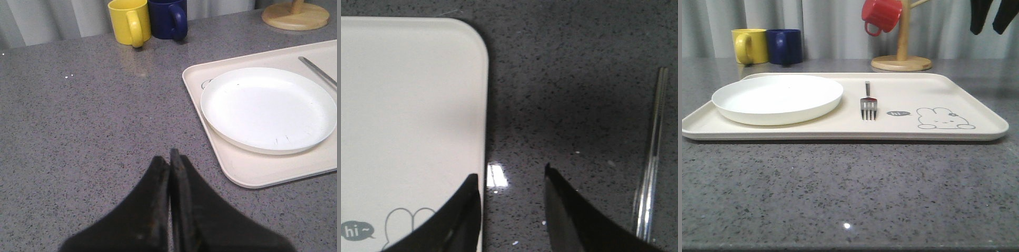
* **the chopsticks located at [652, 157] from gripper fingertips:** 0.162 m
